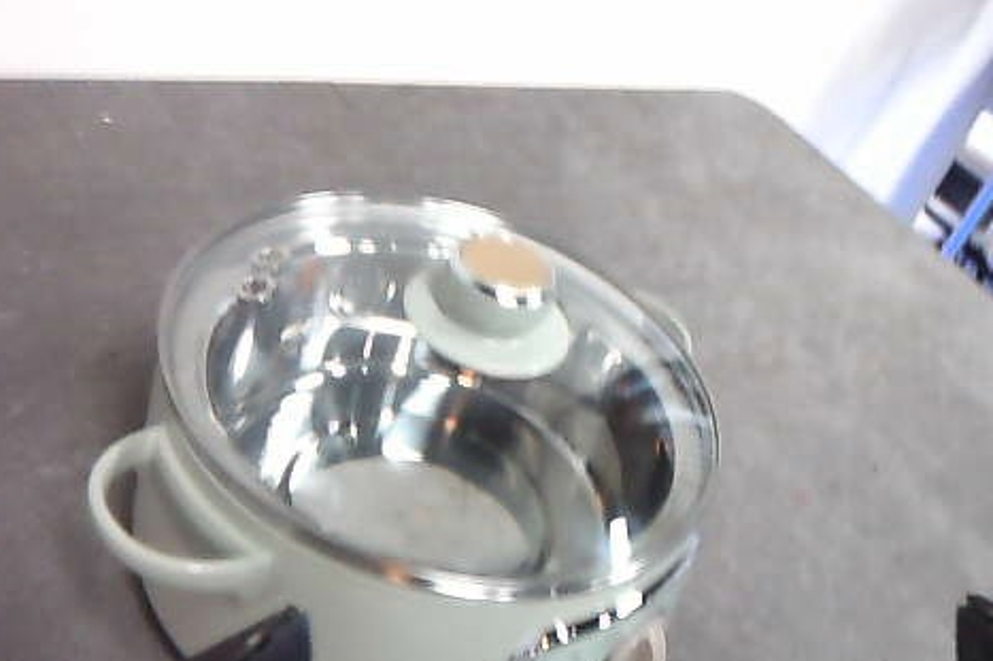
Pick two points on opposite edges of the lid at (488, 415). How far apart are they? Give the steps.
Physical size ≈ 23.6 cm
Edge pixels: (175, 280), (698, 507)
Size in the image = √((698 - 175)² + (507 - 280)²) = 570 px
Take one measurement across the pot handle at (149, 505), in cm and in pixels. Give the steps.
Physical size ≈ 6.5 cm
Edge pixels: (105, 452), (222, 592)
Size in the image = √((222 - 105)² + (592 - 452)²) = 182 px
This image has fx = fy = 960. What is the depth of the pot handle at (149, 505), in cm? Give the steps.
Distance = focal length × physical size / size in the image = 960 × 6.5 / 182 = 34.3 cm
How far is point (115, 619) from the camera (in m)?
0.43
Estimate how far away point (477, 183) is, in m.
0.80
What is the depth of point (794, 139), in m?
1.14
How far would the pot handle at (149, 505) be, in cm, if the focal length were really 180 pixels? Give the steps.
Distance = focal length × physical size / size in the image = 180 × 6.5 / 182 = 6.4 cm
